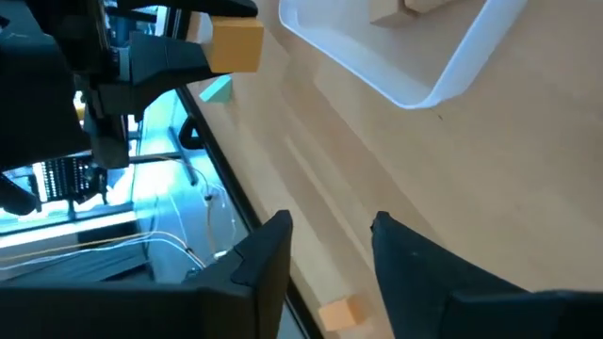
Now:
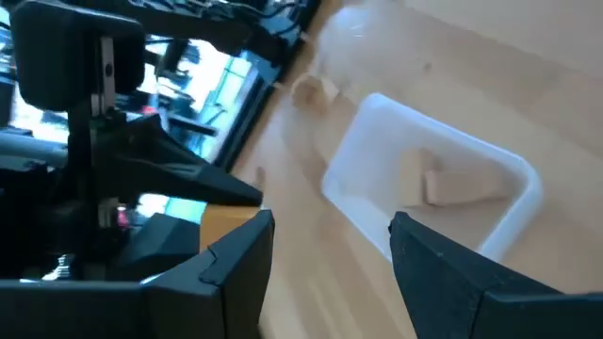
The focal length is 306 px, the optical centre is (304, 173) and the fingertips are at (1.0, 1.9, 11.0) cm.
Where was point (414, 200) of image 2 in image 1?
[388, 7]
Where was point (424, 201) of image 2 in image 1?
[401, 5]
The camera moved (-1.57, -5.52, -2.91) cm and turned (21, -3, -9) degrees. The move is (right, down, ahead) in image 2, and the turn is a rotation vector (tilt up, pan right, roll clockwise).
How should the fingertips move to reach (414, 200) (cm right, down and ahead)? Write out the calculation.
Same point in image 1: (388, 7)
Lens distortion: small
With the camera's turn undone = (388, 7) rotated by (-21, 3, 9) degrees = (410, 145)
Shift in y = 145 - 200 = -55 px
Pixels from centre = 145 - 173 = -28 px
Depth = (focal length * move down - pixels from centre * move ahead) / shift = (306 * (-5.52) - (-28) * (-2.91)) / (-55) = (-1689.12 - 81.48) / (-55) = -1770.6 / (-55) = 32.2 cm
Right of the camera = (x - centre x) * depth / focal length = (414 - 304) * 32.2 / 306 = 11.6 cm
Down from the camera = (y - centre y) * depth / focal length = (200 - 173) * 32.2 / 306 = 2.8 cm
Offset = (right, down, depth) - fingertips = (11.6, 2.8, 32.2) - (1.0, 1.9, 11.0) = (10.6, 0.9, 21.2) cm
Between the fingers? no
